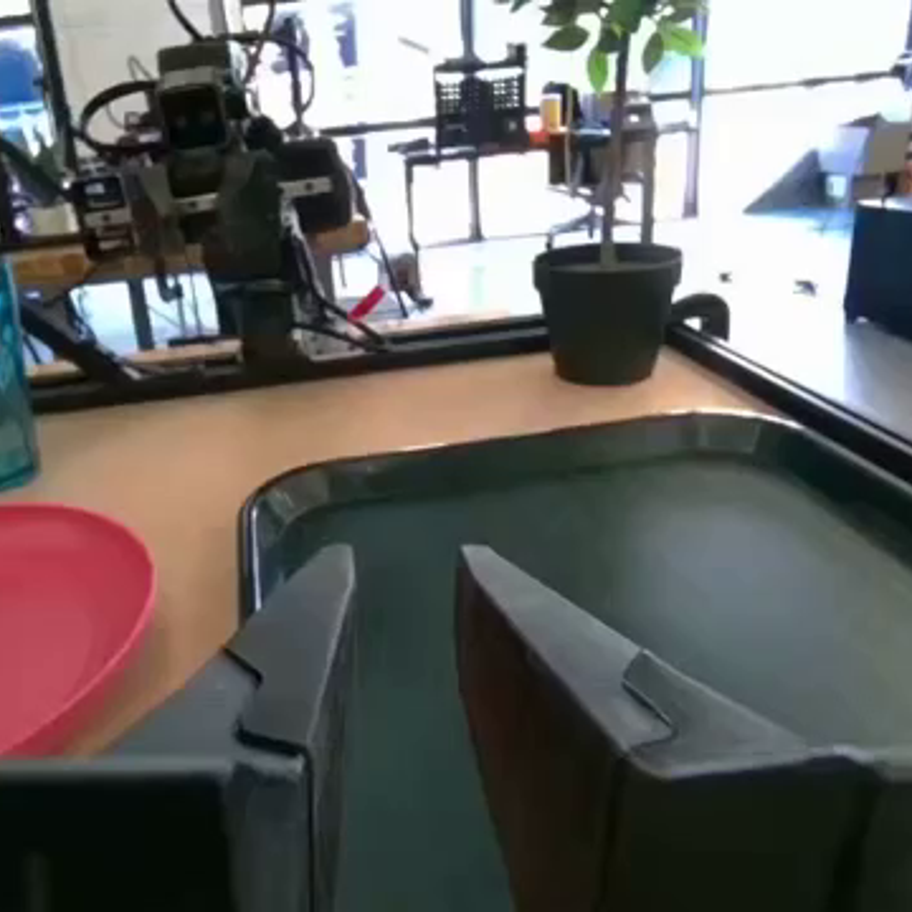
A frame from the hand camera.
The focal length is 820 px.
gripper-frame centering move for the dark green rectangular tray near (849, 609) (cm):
right 22; down 14
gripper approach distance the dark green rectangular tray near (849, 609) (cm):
24
